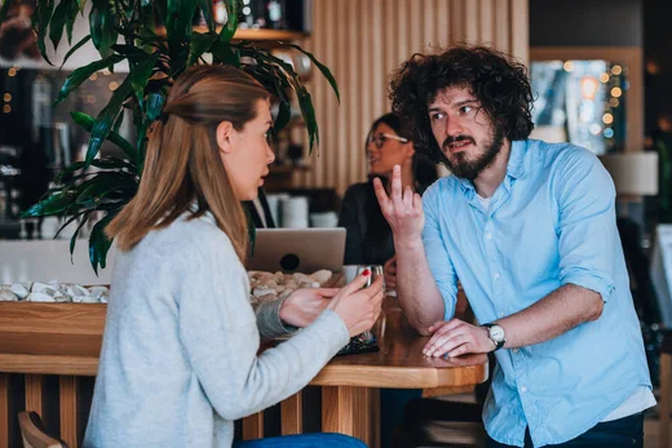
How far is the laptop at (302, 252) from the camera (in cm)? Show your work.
Edges: (251, 252), (344, 250)
Actual size ~ 30.2 cm
Size in pixels = sqrt((344 - 251)**2 + (252 - 250)**2) = 93 px
Focal length ~ 940 px
Distance from the camera = focal length * actual size / size in pixels = 940 * 30.2 / 93 = 305.2 cm
